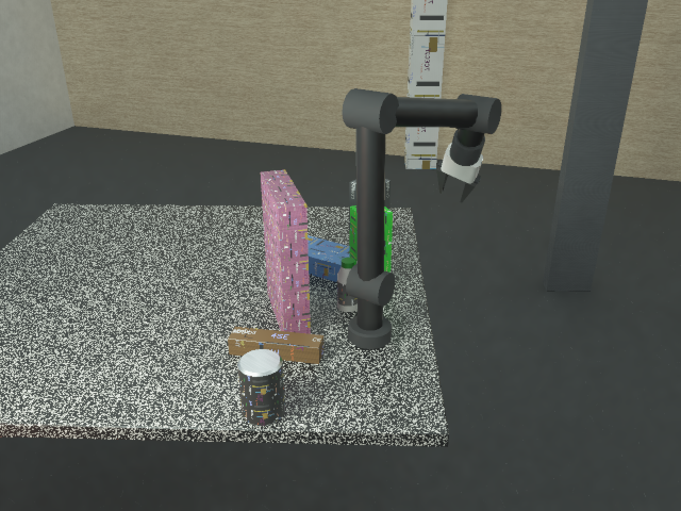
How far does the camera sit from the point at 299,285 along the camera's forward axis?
4.086 ft

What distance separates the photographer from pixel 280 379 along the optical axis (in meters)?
1.055

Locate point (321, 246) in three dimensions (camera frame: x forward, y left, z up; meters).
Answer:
(1.583, 0.046, 0.022)

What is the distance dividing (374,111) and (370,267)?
0.995 feet

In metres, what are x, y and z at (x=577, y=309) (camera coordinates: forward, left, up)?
(2.734, -1.012, -0.230)

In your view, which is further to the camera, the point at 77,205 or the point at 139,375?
the point at 77,205

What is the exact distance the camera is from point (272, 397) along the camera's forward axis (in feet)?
3.455

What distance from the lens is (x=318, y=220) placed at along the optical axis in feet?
6.067

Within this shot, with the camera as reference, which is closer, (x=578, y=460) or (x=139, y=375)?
(x=139, y=375)

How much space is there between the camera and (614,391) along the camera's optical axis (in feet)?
7.358

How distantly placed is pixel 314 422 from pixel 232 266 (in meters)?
0.613

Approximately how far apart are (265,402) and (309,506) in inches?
34.48

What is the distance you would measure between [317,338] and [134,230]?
79.9cm

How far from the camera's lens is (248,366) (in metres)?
1.042

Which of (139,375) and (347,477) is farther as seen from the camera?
(347,477)

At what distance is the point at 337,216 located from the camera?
1877 mm

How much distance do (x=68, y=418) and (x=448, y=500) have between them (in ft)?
3.711

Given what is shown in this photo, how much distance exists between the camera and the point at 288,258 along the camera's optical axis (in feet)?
3.979

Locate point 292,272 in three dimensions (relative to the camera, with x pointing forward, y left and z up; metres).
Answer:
(1.228, 0.093, -0.032)

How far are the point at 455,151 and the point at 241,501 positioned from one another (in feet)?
3.804

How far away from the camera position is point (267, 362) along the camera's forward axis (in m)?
1.052
